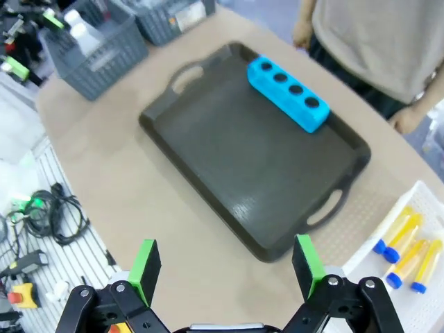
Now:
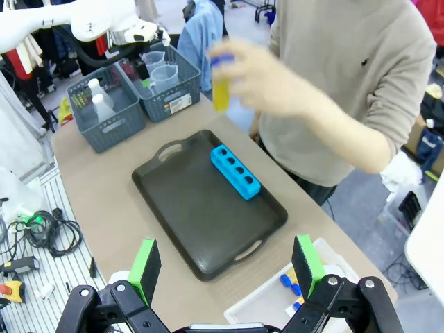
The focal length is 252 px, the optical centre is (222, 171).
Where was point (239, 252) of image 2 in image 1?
[312, 210]
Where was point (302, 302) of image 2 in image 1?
[397, 270]
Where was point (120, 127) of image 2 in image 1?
[114, 60]
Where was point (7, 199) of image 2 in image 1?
out of view
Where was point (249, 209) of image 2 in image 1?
[315, 146]
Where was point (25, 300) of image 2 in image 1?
[40, 303]
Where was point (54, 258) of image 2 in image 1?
[62, 247]
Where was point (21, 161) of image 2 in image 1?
[23, 137]
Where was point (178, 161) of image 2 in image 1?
[202, 90]
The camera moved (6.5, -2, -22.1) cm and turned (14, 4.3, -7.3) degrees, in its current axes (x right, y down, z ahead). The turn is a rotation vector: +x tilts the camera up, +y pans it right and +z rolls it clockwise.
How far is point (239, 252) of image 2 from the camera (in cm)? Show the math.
Match in image 1: (312, 210)
Lens distortion: too large to triangulate
Depth by eye ≈ 61.3 cm
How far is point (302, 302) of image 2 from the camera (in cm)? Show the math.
Match in image 1: (397, 270)
Lens distortion: too large to triangulate
Depth by eye ≈ 53.4 cm
